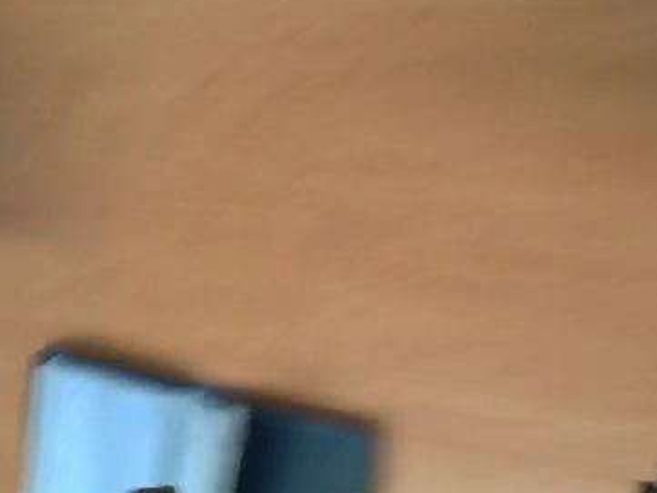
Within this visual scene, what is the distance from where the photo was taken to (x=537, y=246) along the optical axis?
0.218 m

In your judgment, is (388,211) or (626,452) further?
(388,211)

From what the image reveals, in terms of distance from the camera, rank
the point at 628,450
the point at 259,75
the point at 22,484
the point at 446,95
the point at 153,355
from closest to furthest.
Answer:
the point at 628,450 → the point at 446,95 → the point at 259,75 → the point at 153,355 → the point at 22,484

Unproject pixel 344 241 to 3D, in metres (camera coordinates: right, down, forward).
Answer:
(0.006, -0.002, 0.251)

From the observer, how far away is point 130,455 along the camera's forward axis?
280 mm

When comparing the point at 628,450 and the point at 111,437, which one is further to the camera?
the point at 111,437

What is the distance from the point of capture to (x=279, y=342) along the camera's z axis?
0.263 metres

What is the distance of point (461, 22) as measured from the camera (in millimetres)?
232

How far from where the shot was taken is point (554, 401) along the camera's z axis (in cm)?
21.3

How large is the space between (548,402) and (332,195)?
10.2 centimetres

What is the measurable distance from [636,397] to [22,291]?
259 mm

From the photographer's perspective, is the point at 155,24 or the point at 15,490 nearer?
the point at 155,24

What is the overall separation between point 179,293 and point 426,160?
0.113 metres

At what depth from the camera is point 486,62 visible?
0.228 metres

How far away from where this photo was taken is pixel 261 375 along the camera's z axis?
26.6cm

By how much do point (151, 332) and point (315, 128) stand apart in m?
0.106

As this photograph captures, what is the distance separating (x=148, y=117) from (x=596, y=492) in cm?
21.6

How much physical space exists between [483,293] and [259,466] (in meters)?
0.104

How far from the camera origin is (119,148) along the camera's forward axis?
30.3cm

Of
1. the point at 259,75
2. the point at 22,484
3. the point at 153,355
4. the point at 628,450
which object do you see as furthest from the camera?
the point at 22,484

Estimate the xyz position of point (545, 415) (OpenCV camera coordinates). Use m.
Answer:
(0.067, 0.052, 0.215)

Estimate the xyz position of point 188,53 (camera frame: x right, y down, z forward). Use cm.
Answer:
(-5.3, -7.5, 28.7)

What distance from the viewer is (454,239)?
231 mm
